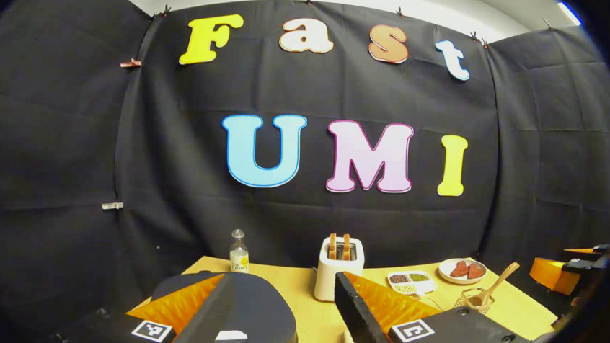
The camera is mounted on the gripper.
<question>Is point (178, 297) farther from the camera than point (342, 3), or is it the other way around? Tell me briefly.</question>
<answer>Of point (178, 297) and point (342, 3), the camera is farther from point (342, 3).</answer>
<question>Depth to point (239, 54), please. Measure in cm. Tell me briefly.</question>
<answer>The distance from the camera to point (239, 54) is 86.8 cm.</answer>
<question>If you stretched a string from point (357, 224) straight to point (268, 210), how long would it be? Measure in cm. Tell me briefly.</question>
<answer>The actual distance between point (357, 224) and point (268, 210) is close to 35.4 cm.</answer>
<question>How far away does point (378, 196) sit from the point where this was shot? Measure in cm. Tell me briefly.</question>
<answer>Point (378, 196) sits 86.8 cm from the camera.</answer>
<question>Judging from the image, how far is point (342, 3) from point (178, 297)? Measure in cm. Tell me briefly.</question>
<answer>The real-world distance between point (342, 3) and point (178, 297) is approximately 130.3 cm.</answer>
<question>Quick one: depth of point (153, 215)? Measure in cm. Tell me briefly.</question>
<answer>In camera coordinates, point (153, 215) has a depth of 81.9 cm.</answer>
